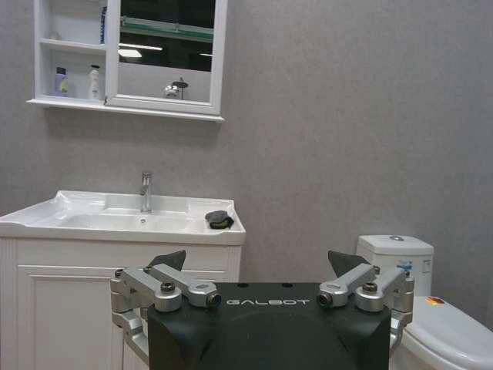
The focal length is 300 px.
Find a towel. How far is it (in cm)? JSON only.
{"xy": [219, 219], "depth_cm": 120.8}
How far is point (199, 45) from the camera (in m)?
1.289
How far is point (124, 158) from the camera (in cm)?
139.4
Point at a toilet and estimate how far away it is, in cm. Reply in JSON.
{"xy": [430, 307], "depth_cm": 135.3}
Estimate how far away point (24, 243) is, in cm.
94.6
